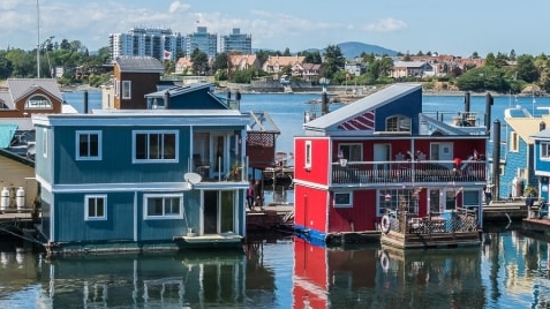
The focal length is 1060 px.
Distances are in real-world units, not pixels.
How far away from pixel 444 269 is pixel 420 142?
283 inches

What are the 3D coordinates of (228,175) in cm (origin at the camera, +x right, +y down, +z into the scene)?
(-184, 85, 4211)

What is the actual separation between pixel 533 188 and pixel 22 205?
1038 inches

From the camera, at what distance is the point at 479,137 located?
46.0 m

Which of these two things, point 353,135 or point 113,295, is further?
point 353,135

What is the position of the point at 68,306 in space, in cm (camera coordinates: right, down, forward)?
(-640, 470, 3276)

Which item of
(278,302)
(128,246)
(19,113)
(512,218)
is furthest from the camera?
(19,113)

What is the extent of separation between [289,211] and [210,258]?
9.09 m

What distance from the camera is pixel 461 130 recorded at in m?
45.8

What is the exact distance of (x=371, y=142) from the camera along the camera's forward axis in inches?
1778

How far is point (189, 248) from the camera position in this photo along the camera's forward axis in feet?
137

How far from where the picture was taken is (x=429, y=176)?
4537 cm

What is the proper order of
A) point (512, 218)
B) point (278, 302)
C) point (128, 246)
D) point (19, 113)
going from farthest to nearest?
point (19, 113) → point (512, 218) → point (128, 246) → point (278, 302)

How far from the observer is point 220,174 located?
42073 mm

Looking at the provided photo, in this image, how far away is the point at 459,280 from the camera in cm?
3826

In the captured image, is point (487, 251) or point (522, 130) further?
point (522, 130)

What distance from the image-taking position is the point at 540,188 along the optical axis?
5252 centimetres

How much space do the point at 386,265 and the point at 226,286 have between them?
713 cm

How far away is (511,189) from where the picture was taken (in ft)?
195

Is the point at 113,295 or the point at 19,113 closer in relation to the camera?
the point at 113,295

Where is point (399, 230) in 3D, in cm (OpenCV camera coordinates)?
(516, 313, 4404)

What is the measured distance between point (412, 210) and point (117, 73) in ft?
64.0

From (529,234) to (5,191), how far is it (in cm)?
2394
